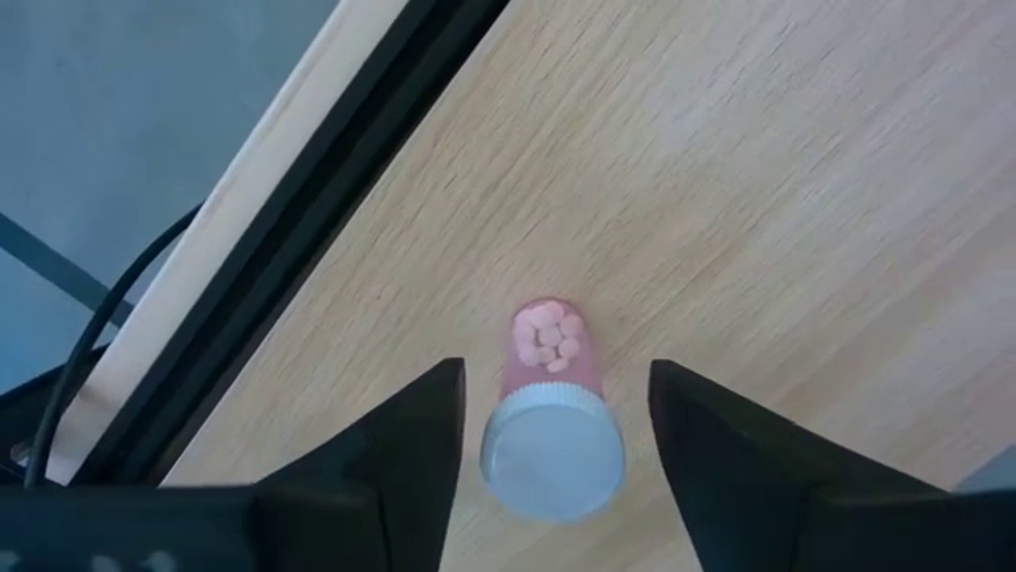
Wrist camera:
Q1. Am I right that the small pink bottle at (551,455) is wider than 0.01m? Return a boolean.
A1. true

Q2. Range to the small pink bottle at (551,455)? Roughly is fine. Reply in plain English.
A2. As far as I can tell, the small pink bottle at (551,455) is 0.09m from the camera.

